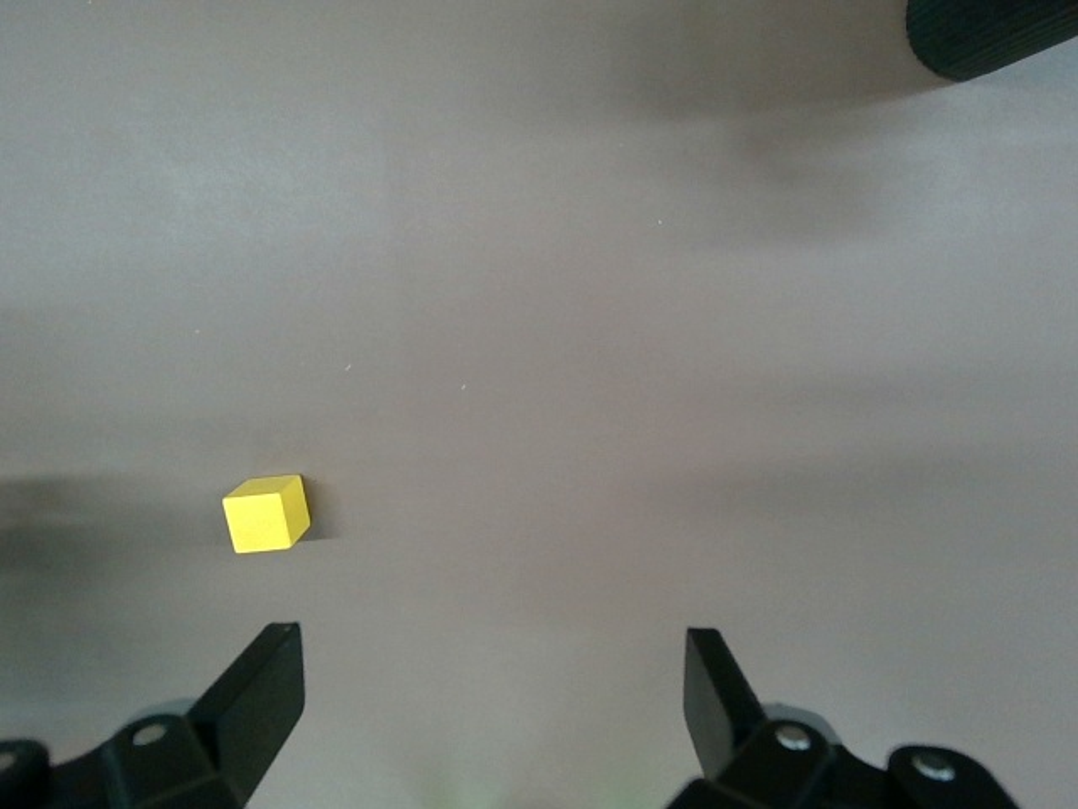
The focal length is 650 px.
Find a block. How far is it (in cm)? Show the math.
Position in the image: (266, 516)
Opposite edges: (226, 519), (309, 509)
Apparent size = √((309 − 226)² + (519 − 509)²) = 84 px
Real size ≈ 6.7 cm
Depth = focal length × real size / apparent size = 650 × 6.7 / 84 = 51.8 cm
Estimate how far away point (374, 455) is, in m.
0.571
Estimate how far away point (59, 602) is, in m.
0.611
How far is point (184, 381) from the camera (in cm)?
55.8
